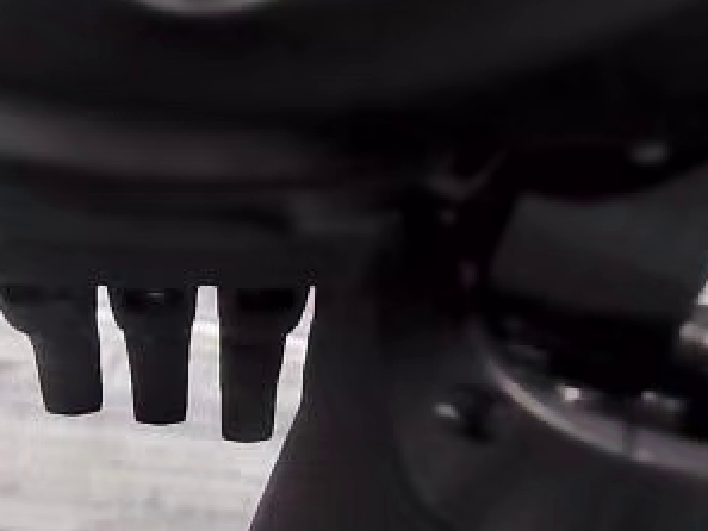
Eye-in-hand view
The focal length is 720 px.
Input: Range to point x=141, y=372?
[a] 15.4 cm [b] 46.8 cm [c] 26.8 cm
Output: [a]
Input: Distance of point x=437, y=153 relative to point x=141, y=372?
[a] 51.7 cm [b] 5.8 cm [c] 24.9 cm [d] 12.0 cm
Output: [d]
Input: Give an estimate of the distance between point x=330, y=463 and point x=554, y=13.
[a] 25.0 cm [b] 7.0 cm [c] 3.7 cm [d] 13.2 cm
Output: [c]
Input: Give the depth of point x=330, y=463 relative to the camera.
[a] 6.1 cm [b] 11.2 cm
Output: [a]
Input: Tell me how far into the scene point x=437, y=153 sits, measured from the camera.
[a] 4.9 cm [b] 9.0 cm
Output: [a]
